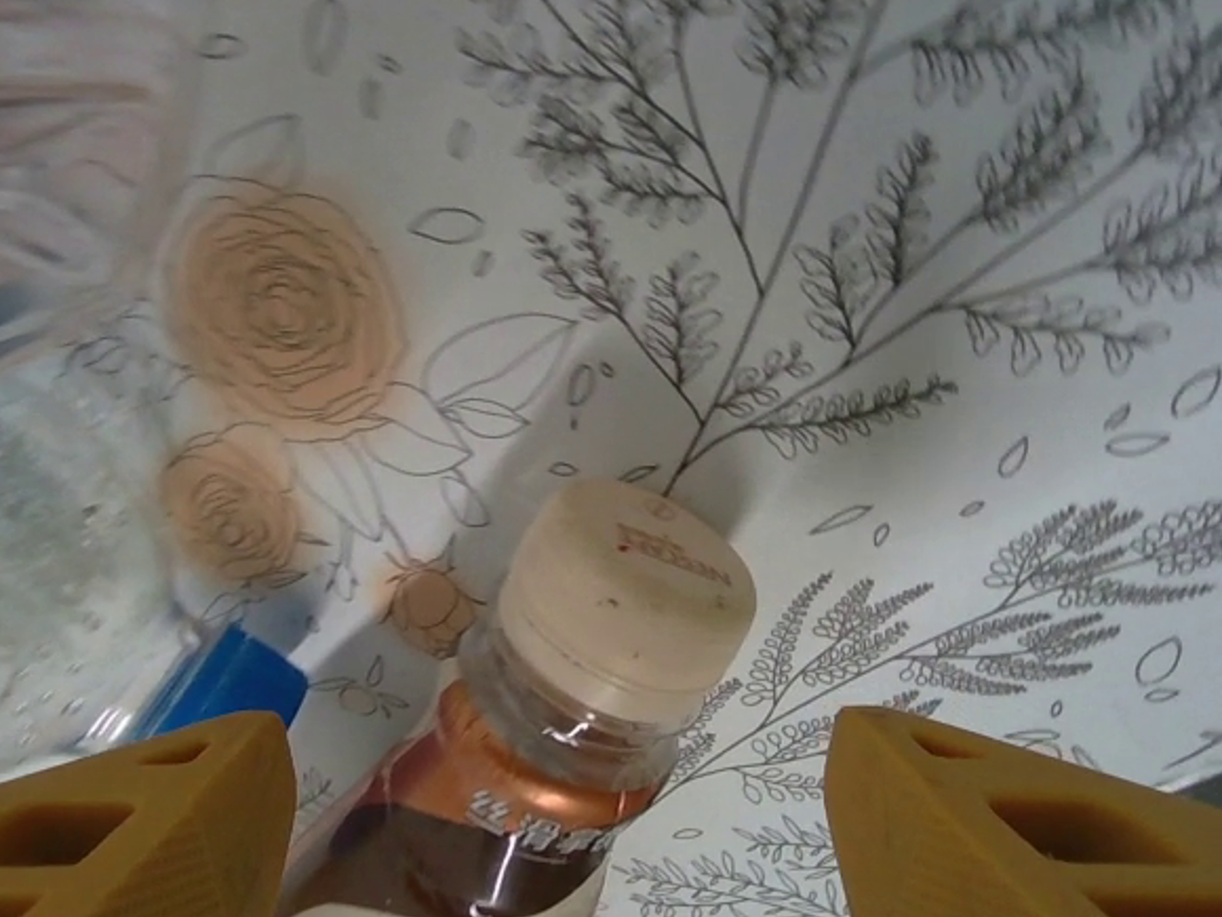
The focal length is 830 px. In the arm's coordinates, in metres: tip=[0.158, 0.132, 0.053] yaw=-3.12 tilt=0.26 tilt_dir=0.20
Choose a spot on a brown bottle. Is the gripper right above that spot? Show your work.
Brown bottle: at (607, 603)
Going straight down, the gripper lands at: (581, 691)
Offset right in the image ≈ 0.002 m
Offset up in the image ≈ 0.011 m
Image right, in the arm's axes = (cos(yaw), sin(yaw)) = (cos(-3.12), sin(-3.12)) = (-1.000, -0.022)
Image up, in the arm's axes = (-sin(yaw), cos(yaw)) = (0.022, -1.000)
Move = offset right · image right + offset up · image up = 0.002 · (-1.000, -0.022) + 0.011 · (0.022, -1.000) = (-0.002, -0.011) m
Goal = tip + move = (0.158, 0.132) + (-0.002, -0.011) = (0.156, 0.121) m
Length of the move = √((-0.002)² + (-0.011)²) = 0.011 m
Lined up (within 0.02 m)? 0.011 < 0.02, so yes
